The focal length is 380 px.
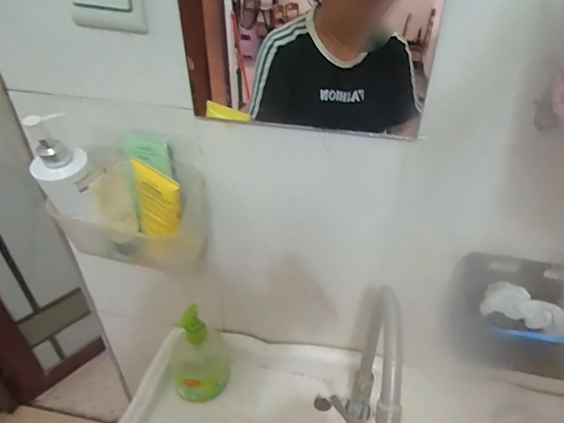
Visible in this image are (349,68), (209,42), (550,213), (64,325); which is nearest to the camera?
(550,213)

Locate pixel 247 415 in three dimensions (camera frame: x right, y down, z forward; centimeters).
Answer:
(-5.1, 31.5, 57.1)

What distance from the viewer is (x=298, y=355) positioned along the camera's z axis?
0.629m

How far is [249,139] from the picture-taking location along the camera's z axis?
0.460 m

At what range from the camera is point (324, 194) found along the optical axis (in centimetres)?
50.7

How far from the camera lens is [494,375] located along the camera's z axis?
1.833 ft

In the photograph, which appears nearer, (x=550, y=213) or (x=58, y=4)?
(x=550, y=213)

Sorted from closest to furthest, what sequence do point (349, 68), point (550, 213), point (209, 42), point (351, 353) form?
point (550, 213) → point (351, 353) → point (349, 68) → point (209, 42)

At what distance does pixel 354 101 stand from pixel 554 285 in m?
0.612

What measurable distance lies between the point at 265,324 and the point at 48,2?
535mm

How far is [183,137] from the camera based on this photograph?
1.531 feet

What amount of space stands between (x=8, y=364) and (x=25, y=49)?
1094mm

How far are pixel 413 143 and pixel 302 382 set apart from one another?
0.427m

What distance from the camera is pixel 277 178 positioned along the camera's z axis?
0.507m

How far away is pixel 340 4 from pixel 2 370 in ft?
4.817

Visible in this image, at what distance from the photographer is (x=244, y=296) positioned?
62.6cm

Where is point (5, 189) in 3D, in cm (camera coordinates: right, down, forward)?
(-81.2, -6.0, 120.1)

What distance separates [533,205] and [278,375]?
46.5cm

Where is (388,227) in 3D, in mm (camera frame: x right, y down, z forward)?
(141, 21, 487)

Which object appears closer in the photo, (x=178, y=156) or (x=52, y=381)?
(x=178, y=156)

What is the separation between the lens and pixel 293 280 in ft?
1.971

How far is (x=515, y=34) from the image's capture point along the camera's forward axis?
343 mm

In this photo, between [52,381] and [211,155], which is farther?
[52,381]
